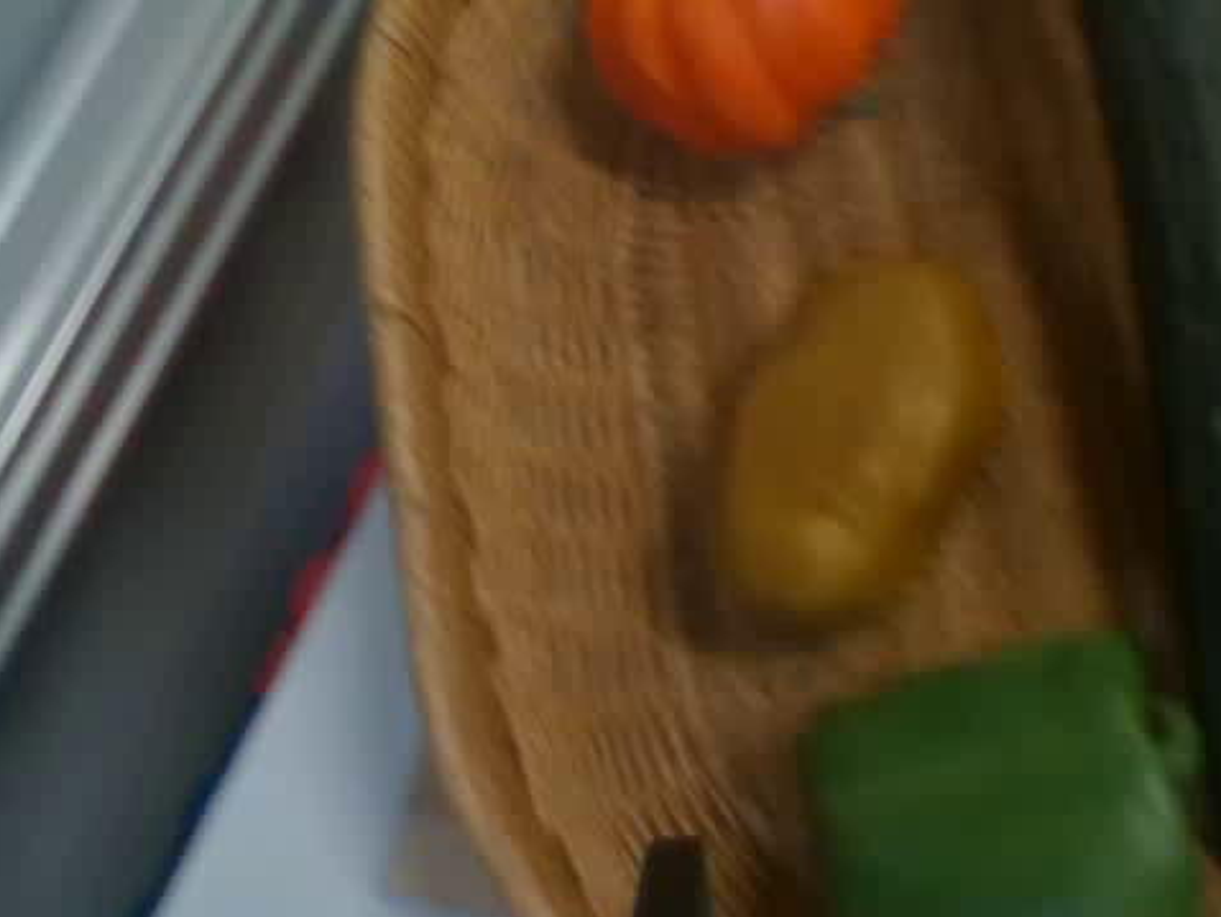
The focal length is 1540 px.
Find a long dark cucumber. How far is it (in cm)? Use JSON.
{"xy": [1217, 381], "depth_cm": 33.0}
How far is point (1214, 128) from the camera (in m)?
0.33
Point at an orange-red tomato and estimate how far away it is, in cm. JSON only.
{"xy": [736, 60], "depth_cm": 36.5}
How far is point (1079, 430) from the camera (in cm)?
37.8
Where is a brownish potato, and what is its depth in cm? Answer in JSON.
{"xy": [856, 445], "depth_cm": 32.5}
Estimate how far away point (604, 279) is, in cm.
39.2
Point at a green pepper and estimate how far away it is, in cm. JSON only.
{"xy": [1012, 803], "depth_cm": 31.3}
